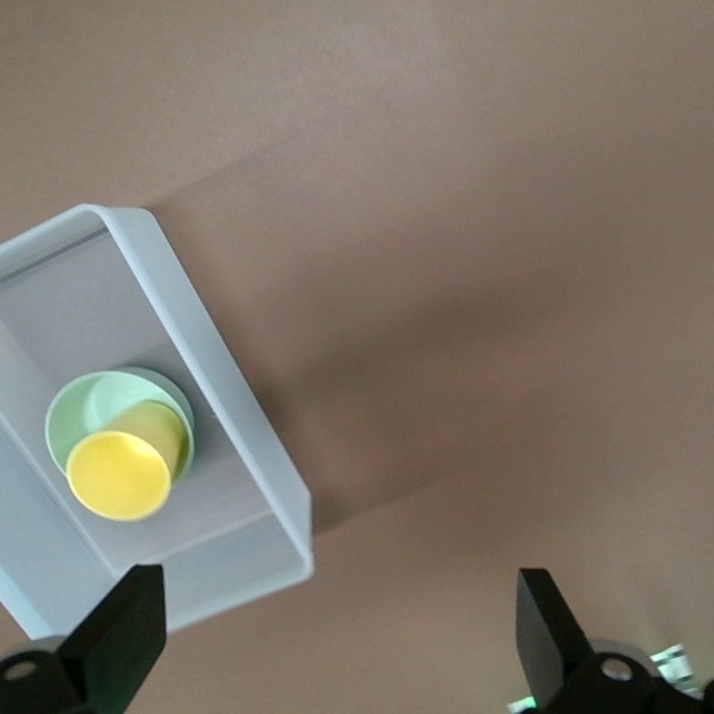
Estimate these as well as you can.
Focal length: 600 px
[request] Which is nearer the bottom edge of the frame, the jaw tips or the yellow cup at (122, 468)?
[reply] the jaw tips
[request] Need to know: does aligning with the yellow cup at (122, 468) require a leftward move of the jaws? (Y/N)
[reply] Y
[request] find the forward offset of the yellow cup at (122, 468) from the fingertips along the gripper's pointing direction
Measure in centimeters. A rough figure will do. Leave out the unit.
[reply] 26
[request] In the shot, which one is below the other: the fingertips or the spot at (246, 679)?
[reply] the spot at (246, 679)
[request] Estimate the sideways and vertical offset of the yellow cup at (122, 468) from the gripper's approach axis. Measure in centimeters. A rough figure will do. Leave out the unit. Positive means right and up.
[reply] -18, -5
